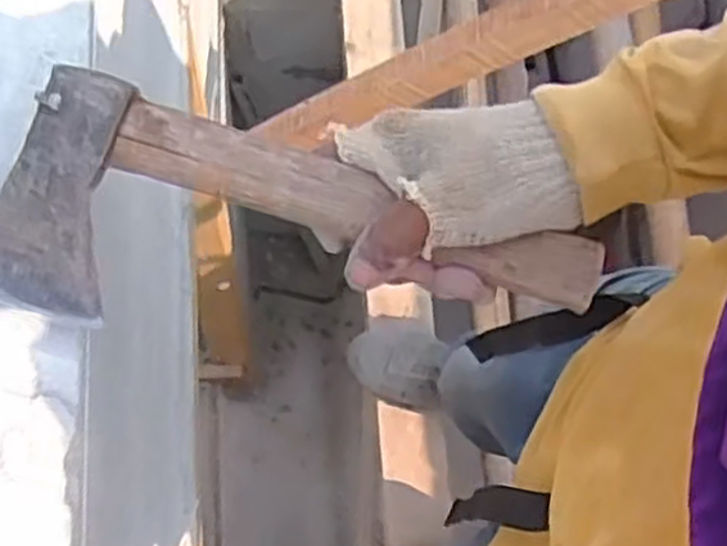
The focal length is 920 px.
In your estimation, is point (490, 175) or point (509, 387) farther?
point (509, 387)

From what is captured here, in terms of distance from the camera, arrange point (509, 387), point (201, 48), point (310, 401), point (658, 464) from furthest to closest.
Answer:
point (310, 401) > point (201, 48) > point (509, 387) > point (658, 464)

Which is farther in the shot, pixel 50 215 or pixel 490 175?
pixel 50 215

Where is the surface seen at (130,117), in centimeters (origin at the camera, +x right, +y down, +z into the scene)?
(-11.5, -7.6, 44.6)

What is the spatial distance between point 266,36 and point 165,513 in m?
1.290

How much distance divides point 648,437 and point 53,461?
0.913ft

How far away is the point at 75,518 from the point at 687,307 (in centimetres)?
30.7

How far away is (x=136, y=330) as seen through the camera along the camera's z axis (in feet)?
2.908

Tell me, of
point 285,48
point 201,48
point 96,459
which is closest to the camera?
point 96,459

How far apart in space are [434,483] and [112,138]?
95.6 centimetres

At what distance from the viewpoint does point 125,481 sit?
33.49 inches

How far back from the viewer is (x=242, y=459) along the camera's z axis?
2787 millimetres

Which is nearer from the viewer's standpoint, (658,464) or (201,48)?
(658,464)

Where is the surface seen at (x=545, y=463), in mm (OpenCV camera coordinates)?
(107, 112, 545)

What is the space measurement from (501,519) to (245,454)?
2.325 meters

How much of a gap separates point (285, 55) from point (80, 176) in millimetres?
1597

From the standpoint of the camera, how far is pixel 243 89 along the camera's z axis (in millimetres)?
2051

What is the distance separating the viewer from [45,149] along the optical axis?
0.446 m

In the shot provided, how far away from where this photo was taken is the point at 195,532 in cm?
86.7

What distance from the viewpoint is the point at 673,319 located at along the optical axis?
16.80 inches

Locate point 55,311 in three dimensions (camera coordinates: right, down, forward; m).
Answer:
(-0.156, 0.019, 0.455)

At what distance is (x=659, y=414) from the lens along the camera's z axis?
0.391m

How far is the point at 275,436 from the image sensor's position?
280.4cm
